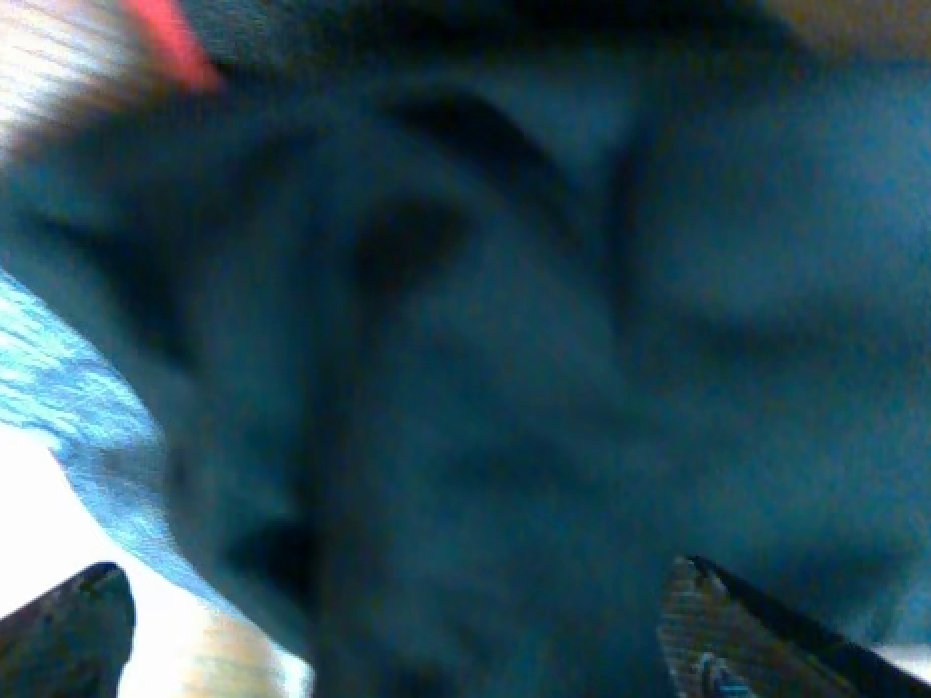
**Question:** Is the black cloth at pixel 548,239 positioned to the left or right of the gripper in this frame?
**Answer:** right

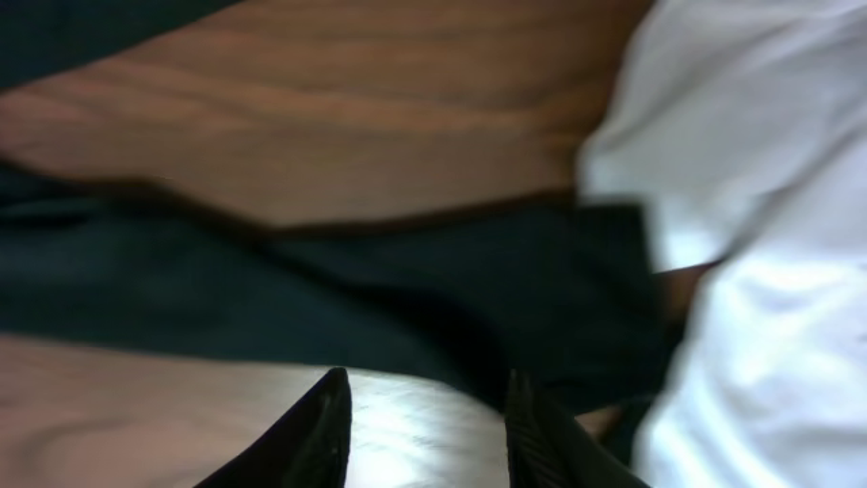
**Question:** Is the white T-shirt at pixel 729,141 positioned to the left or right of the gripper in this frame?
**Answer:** right

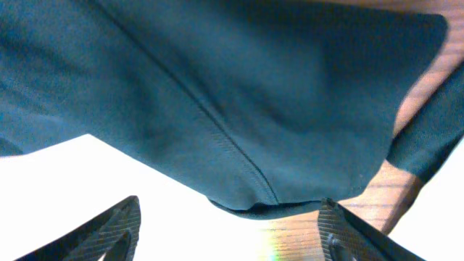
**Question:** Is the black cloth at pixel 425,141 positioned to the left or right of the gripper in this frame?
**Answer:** right

